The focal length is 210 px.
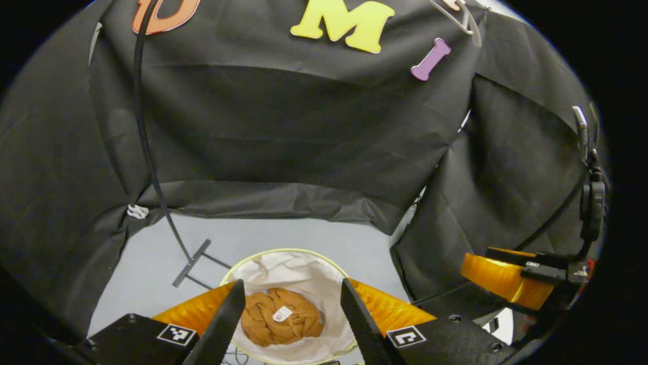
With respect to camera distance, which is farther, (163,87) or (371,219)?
(371,219)

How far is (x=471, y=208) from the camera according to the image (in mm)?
855

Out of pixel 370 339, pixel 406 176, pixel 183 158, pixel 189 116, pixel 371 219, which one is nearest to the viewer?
pixel 370 339

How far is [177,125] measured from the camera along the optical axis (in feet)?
2.08

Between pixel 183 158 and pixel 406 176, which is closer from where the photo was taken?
pixel 183 158

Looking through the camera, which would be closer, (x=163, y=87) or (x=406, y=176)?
(x=163, y=87)

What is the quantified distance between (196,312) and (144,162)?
98.1cm

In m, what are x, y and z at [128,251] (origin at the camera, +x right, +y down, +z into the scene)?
(-1.112, 0.444, 0.747)

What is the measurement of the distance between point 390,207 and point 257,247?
86.9 cm

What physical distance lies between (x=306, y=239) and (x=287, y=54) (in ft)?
3.60

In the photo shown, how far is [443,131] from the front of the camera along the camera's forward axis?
90.0cm

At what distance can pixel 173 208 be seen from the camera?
101.3 centimetres

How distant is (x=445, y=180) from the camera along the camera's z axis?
0.96 meters

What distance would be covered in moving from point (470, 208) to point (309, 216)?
94.4 cm

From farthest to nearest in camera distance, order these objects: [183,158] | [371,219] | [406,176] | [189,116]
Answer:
[371,219], [406,176], [183,158], [189,116]

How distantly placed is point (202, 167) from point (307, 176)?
0.51 m

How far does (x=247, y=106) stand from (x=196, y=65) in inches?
10.08

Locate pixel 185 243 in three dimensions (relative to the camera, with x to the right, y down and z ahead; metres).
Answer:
(-0.778, 0.392, 0.957)

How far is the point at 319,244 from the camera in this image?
1233 millimetres

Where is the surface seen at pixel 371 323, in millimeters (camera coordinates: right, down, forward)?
(31, 91, 93)

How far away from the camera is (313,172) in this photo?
3.314 ft

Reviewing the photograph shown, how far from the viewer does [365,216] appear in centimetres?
136.3

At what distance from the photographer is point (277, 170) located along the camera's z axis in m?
0.95
